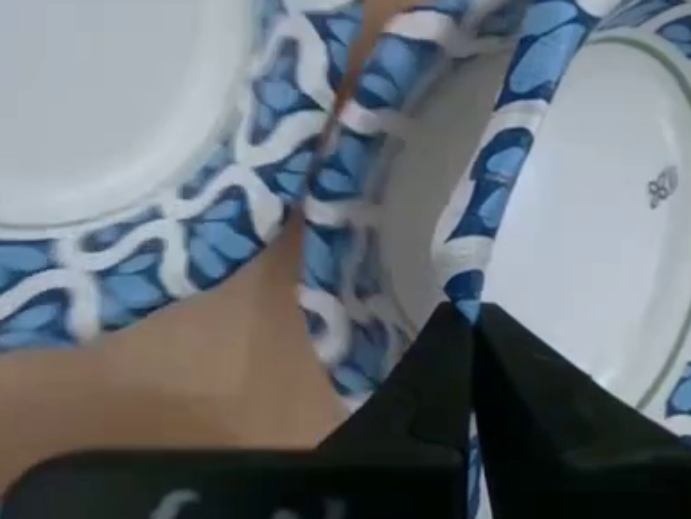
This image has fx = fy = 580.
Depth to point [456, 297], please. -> approximately 9.8 cm
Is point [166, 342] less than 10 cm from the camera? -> nope
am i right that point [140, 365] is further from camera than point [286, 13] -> yep
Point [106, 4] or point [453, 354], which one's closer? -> point [453, 354]
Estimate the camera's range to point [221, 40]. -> approximately 18.1 cm
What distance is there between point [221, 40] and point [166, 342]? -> approximately 9.9 cm
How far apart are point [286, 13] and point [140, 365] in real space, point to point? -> approximately 12.3 cm
